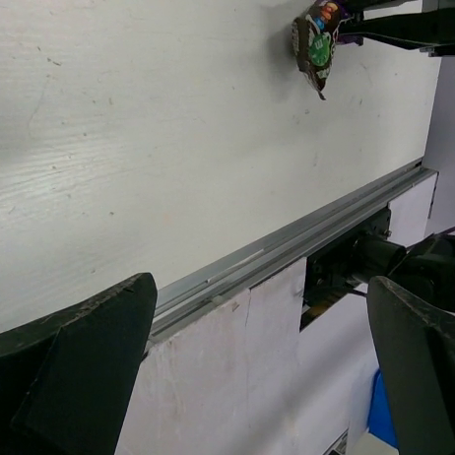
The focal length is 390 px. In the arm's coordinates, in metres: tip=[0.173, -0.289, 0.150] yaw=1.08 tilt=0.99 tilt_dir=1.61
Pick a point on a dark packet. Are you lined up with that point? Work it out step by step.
Dark packet: at (314, 29)
Going straight down, the gripper lands at: (83, 209)
Gap right in the picture ≈ 0.170 m
Gap up in the picture ≈ 0.098 m
Picture right, in the arm's axes = (cos(yaw), sin(yaw)) = (cos(1.08), sin(1.08)) = (0.471, 0.882)
Picture up, in the arm's axes = (-sin(yaw), cos(yaw)) = (-0.882, 0.471)
Move = gap right * picture right + gap up * picture up = 0.170 * (0.471, 0.882) + 0.098 * (-0.882, 0.471) = (-0.006, 0.196) m
New position = tip + move = (0.173, -0.289) + (-0.006, 0.196) = (0.167, -0.093) m
Distance to move = sqrt((-0.006)^2 + 0.196^2) = 0.196 m
Lined up (within 0.02 m)? 0.196 >= 0.02, so no
